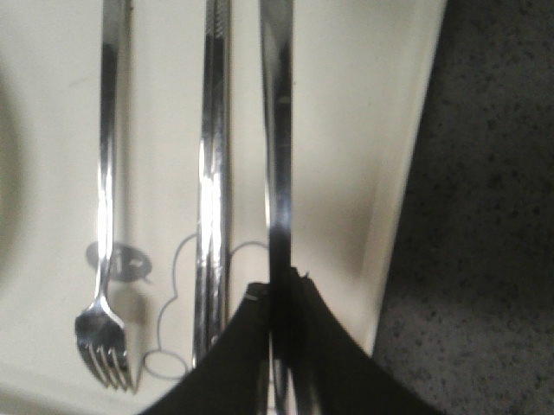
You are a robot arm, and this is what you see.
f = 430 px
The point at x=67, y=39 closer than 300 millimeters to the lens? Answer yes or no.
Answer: Yes.
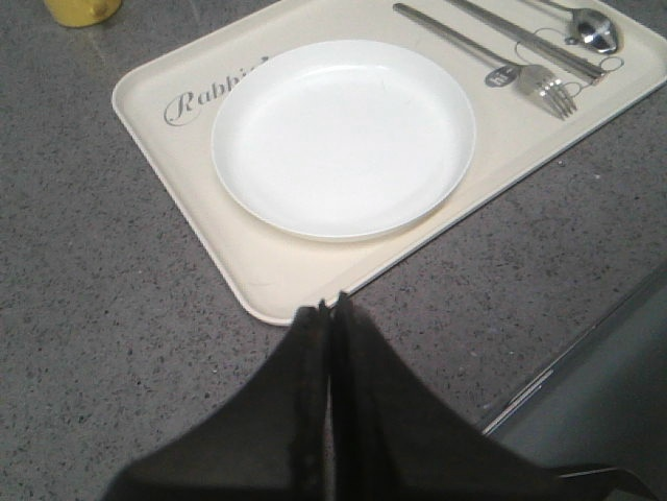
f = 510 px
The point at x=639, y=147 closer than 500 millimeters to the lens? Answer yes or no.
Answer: Yes.
